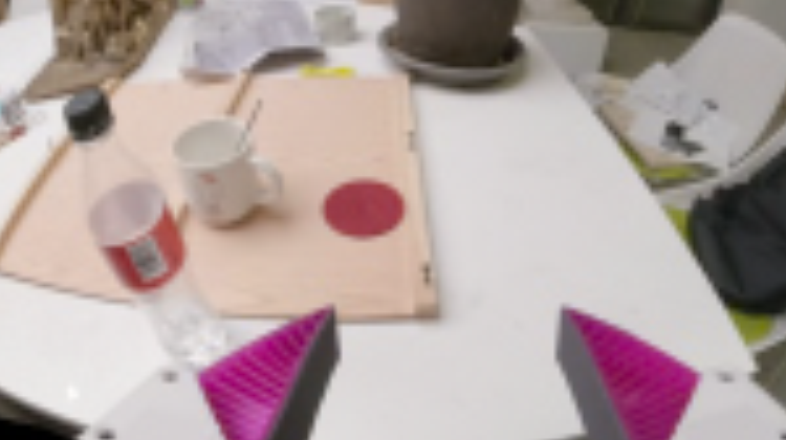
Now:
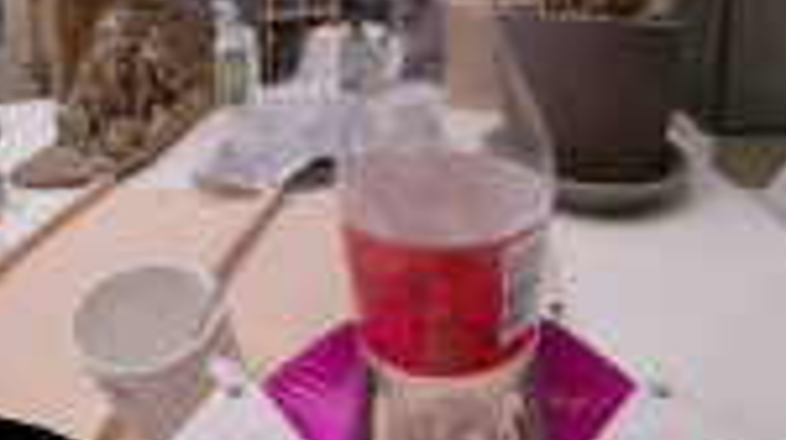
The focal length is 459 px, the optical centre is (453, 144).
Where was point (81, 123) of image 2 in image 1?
[84, 41]
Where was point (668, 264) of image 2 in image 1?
[492, 120]
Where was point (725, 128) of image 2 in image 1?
[629, 20]
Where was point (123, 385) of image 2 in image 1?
[211, 174]
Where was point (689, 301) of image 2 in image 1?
[498, 142]
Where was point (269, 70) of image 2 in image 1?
out of view
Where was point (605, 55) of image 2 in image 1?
out of view
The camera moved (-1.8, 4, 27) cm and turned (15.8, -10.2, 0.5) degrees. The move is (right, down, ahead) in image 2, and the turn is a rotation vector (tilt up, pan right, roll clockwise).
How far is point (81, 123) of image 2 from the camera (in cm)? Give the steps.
Match in image 1: (84, 41)
Lens distortion: too large to triangulate
Depth ≈ 51.6 cm
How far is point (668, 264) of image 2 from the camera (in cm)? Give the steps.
Match in image 1: (492, 120)
Lens distortion: too large to triangulate
Depth ≈ 37.5 cm
